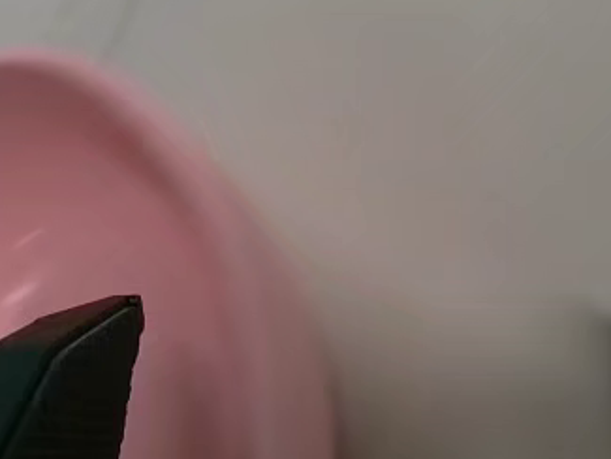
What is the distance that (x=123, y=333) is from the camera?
94 mm

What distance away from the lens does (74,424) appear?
76 mm

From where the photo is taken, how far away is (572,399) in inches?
4.60

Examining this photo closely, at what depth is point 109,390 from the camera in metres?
0.088

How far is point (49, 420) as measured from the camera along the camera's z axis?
0.070 metres
